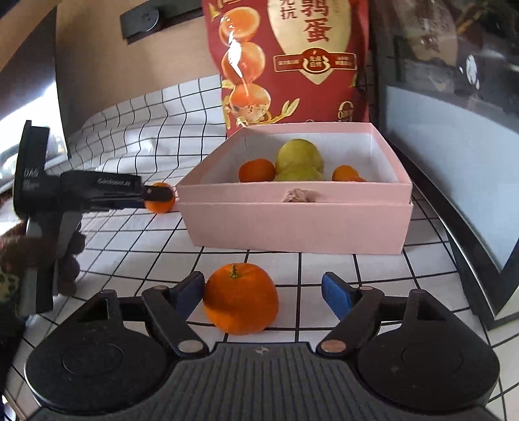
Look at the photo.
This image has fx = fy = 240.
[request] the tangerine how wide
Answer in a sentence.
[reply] My estimate is 1.7 in.
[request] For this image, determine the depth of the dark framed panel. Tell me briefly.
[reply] Looks like 6.3 in.
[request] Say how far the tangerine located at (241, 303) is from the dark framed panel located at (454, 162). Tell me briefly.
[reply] Estimated: 8.2 in.
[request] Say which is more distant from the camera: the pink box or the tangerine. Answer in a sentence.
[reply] The pink box is further away.
